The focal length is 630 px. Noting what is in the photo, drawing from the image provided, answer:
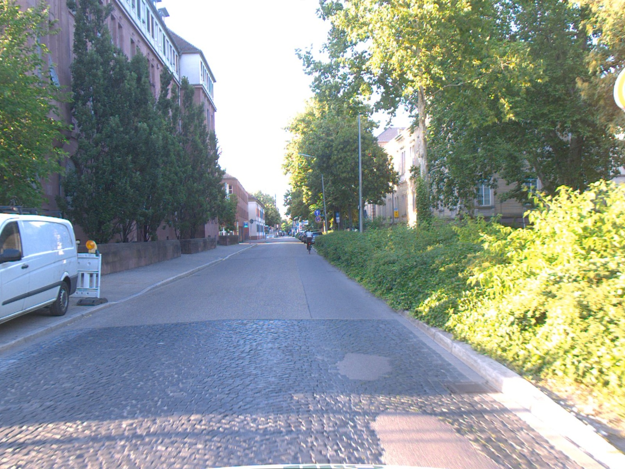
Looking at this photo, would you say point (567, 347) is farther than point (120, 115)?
No

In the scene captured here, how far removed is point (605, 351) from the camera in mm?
5902

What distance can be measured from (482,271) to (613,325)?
4908 mm

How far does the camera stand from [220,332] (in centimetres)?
1061

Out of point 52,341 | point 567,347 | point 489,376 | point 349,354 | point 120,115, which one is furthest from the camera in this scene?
point 120,115

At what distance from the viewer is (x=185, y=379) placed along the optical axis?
7179mm

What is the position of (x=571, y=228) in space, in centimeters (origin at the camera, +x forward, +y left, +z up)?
(915, -373, 9)

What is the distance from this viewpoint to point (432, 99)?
23.1 metres

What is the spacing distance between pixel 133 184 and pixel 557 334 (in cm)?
2221

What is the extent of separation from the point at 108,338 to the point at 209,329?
173 centimetres

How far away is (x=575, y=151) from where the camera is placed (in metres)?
46.9

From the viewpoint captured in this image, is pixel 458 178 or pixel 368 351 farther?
pixel 458 178

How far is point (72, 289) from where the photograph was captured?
12.8 meters

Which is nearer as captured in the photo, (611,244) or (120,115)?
(611,244)

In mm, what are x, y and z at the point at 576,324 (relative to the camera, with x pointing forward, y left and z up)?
(6534, -2706, -881)

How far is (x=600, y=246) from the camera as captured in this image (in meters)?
8.87

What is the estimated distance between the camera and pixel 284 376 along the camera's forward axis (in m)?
7.21

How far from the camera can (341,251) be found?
28.3 m

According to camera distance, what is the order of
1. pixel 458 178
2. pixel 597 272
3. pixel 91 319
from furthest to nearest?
pixel 458 178
pixel 91 319
pixel 597 272

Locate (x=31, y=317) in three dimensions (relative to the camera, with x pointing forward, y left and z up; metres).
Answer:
(10.68, 4.79, -1.35)

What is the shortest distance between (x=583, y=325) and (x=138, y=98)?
23746 mm

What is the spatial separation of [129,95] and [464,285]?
19505 millimetres

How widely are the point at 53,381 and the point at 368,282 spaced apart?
421 inches
